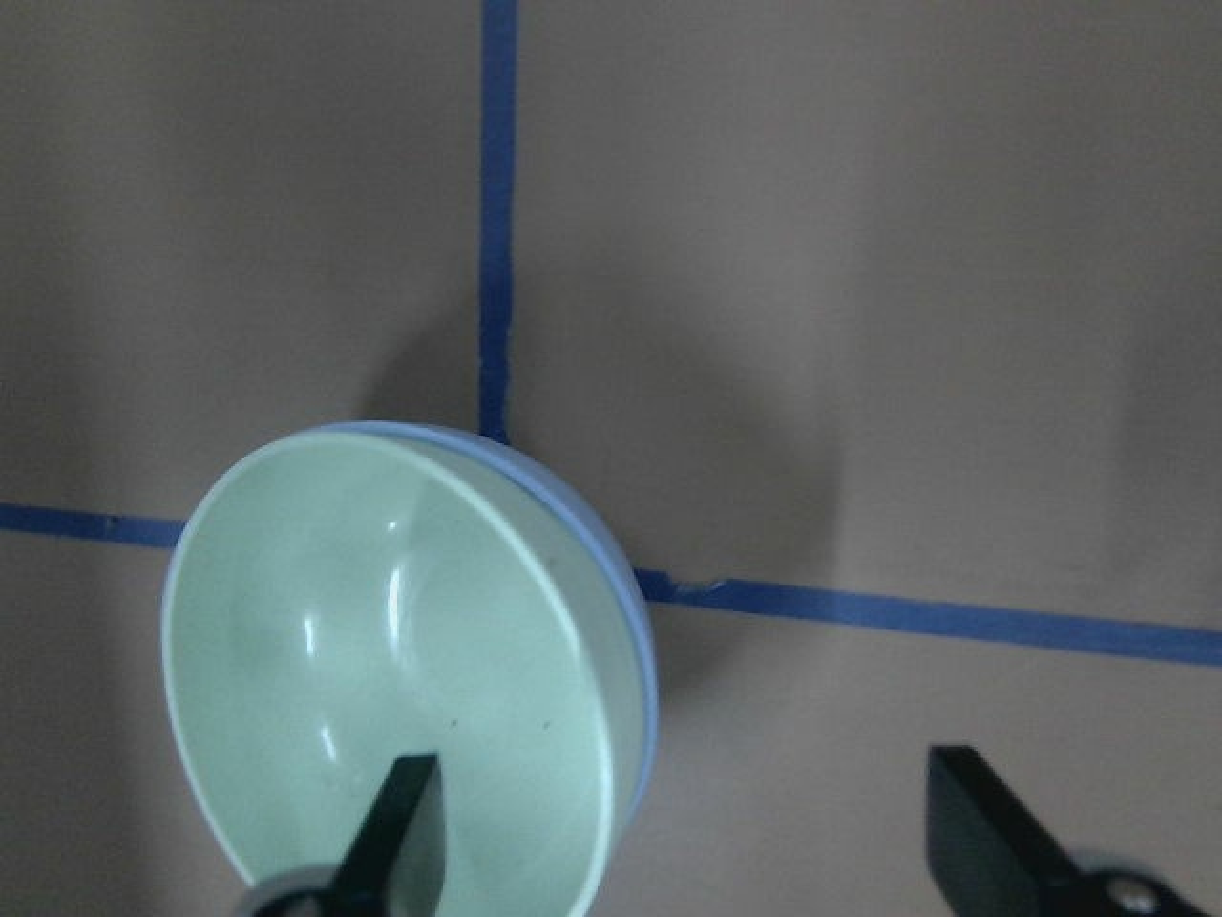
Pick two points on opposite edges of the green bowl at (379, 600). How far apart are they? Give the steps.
True size ≈ 13.1 cm
Edges: (162, 628), (653, 717)
Apparent size = sqrt((653 - 162)^2 + (717 - 628)^2) = 499 px
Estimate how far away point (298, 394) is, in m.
0.27
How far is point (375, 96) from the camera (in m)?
0.25
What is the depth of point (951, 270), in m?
0.22
